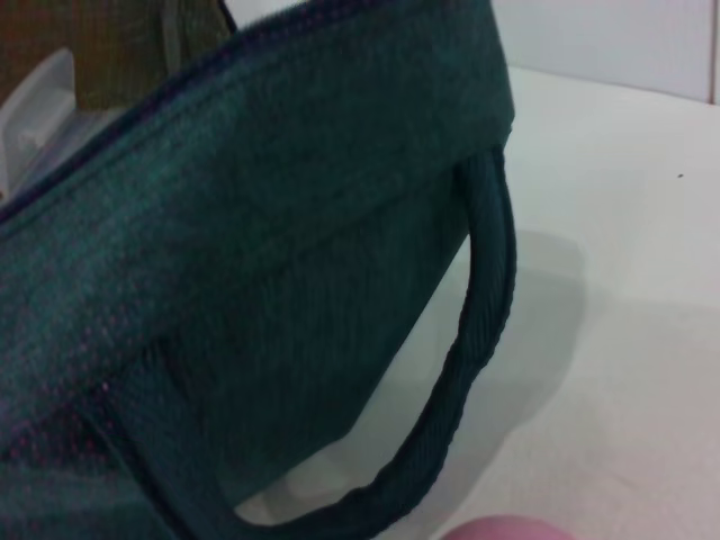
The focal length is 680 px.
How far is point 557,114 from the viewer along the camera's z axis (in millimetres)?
448

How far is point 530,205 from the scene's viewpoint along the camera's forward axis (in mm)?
392

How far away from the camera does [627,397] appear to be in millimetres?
292

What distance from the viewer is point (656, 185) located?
1.242 feet

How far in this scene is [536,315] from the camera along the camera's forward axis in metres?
0.334

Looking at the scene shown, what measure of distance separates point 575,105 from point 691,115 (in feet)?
0.234

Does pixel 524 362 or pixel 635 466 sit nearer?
pixel 635 466

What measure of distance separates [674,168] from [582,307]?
11.5cm

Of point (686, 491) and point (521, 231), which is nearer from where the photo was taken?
point (686, 491)

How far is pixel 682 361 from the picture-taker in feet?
0.981

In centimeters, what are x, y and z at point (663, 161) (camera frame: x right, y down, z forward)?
(16.8, -6.4, 39.1)

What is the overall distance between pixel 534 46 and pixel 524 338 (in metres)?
0.243

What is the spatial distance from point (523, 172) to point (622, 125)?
0.070 meters

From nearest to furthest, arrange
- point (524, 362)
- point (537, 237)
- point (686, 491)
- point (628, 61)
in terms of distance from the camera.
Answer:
point (686, 491), point (524, 362), point (537, 237), point (628, 61)

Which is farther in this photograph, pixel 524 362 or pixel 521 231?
pixel 521 231

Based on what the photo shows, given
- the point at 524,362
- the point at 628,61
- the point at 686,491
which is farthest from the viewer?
the point at 628,61

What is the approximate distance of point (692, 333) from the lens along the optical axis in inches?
12.11

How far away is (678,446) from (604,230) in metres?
0.129

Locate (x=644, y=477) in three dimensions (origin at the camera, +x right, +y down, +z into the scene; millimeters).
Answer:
(107, 79, 267)

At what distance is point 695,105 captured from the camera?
0.414 meters

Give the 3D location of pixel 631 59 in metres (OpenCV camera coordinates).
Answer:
(0.164, -0.133, 0.428)

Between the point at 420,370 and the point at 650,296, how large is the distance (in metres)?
0.115

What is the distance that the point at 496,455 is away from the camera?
0.937ft
